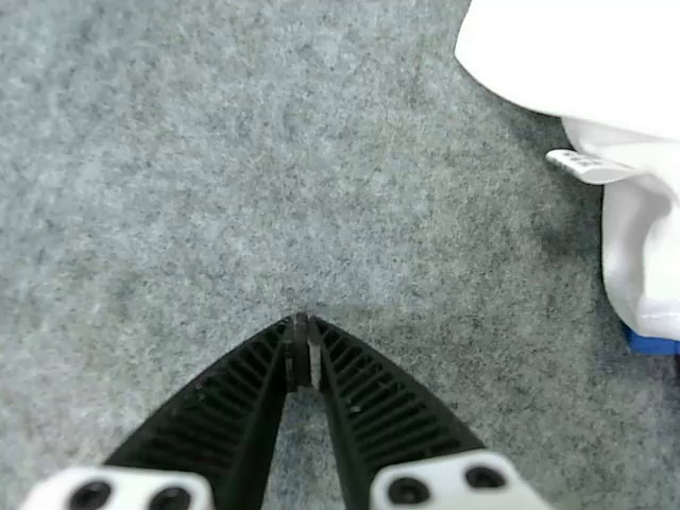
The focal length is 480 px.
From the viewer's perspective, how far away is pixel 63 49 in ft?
0.447

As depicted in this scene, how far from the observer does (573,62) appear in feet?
0.409

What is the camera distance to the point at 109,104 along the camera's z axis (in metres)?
0.136

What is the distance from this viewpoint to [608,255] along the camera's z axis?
13.4 cm

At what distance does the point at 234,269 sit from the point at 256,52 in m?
0.062

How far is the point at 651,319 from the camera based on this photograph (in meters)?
0.124

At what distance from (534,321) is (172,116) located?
11.8 centimetres

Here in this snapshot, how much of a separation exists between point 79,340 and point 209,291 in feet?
0.121

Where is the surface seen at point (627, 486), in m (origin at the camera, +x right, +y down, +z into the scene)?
(0.086, 0.068, 0.137)

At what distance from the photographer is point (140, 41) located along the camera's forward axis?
0.138 m

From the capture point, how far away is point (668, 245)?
0.382 feet

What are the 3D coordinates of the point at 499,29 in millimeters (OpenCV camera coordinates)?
(48, -61, 134)

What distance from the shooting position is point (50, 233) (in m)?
0.133

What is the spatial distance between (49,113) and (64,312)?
5.6cm

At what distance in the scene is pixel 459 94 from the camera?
0.141 m

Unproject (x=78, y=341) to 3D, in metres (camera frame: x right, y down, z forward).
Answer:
(-0.067, 0.025, 0.131)

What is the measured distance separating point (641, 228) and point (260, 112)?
0.348 feet

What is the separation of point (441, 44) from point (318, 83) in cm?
3.8
